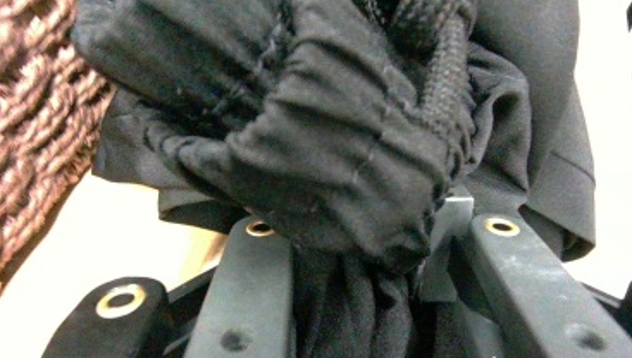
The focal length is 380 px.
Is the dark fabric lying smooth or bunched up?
Bunched up
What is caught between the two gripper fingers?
Black gathered fabric
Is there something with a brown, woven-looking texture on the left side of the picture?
Yes, at the left edge
How far back from the lens is point (x=596, y=281)? Answer in centimetres. A rough figure will do. Tell me briefly.
The range from the camera to point (x=596, y=281) is 11 cm.
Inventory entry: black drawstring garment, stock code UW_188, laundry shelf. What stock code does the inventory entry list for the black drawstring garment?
The stock code listed is UW_188.
point (x=421, y=312) vs the waistband cloth at pixel (x=348, y=171), which is further away
Use a full sentence.
Of point (x=421, y=312) and the waistband cloth at pixel (x=348, y=171), the camera is farther from point (x=421, y=312).
If I'm looking through this camera, how far away is point (x=433, y=28)? Answer in centimetres. A rough figure will do. Tell me briefly.
From the lens, point (x=433, y=28) is about 7 cm away.
